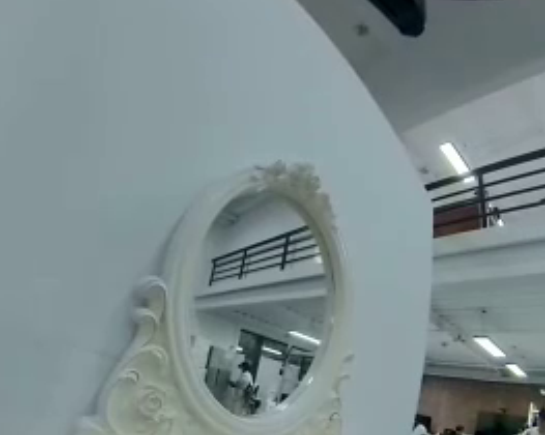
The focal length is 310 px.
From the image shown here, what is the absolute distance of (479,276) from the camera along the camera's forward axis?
3.03m

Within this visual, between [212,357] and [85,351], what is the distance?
10.67 inches

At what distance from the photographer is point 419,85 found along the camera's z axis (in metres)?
4.60

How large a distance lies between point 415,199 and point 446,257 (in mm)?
2397

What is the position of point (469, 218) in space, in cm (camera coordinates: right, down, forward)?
(214.7, -9.4, 341.1)

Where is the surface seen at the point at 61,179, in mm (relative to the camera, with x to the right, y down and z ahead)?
(-403, -100, 548)

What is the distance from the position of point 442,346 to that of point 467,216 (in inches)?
117.04

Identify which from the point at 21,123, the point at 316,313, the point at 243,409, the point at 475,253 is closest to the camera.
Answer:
the point at 21,123

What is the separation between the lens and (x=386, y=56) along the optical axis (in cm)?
474.7

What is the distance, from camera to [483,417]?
17.953 feet

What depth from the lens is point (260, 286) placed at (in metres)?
0.76

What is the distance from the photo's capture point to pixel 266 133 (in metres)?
0.93

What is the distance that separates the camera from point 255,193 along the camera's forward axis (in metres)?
0.79

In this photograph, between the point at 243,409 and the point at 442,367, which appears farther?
the point at 442,367

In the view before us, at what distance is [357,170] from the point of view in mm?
1185

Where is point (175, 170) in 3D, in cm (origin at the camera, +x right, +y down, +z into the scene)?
(-21.5, -11.2, 71.2)

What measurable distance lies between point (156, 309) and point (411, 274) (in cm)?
107.7

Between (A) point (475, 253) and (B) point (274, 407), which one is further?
(A) point (475, 253)

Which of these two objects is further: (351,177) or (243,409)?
(351,177)

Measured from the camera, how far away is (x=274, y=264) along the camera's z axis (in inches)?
32.09

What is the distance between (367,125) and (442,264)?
273.0 centimetres

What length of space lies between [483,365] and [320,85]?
6.81m

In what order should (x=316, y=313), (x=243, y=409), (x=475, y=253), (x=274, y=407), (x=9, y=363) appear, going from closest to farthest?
(x=9, y=363) → (x=243, y=409) → (x=274, y=407) → (x=316, y=313) → (x=475, y=253)
